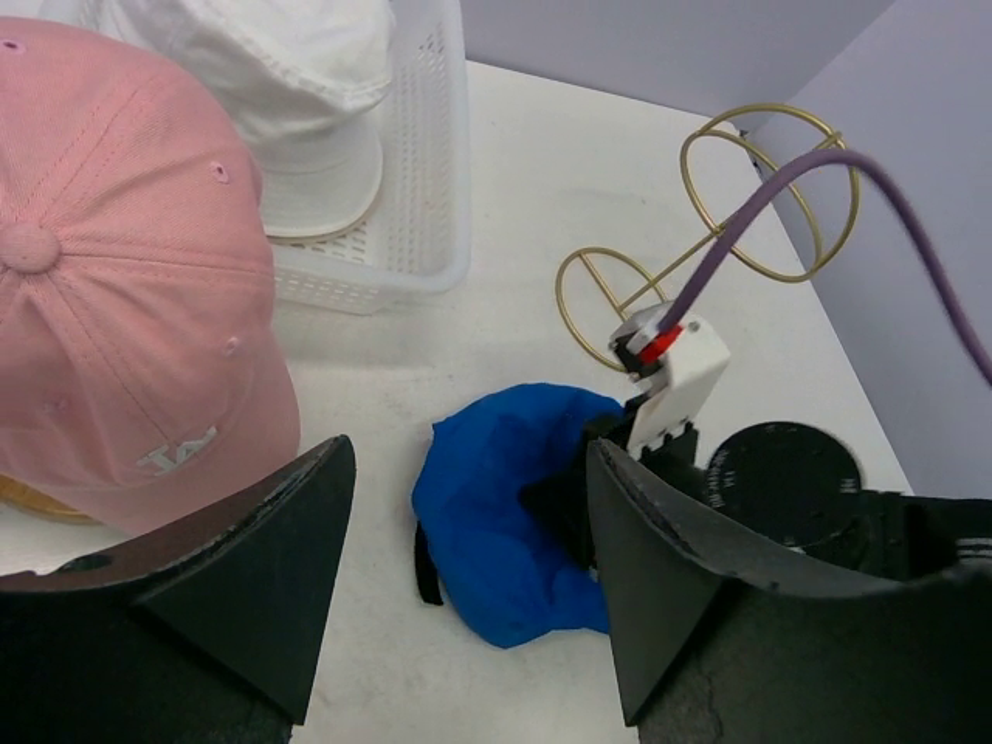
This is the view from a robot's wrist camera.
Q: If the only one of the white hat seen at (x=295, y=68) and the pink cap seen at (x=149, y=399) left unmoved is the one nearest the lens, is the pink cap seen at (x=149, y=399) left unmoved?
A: Yes.
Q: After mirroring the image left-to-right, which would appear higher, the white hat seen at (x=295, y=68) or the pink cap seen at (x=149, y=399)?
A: The white hat.
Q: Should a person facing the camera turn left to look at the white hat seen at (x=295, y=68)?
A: No.
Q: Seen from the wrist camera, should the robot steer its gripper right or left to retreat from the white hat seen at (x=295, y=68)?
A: Right.
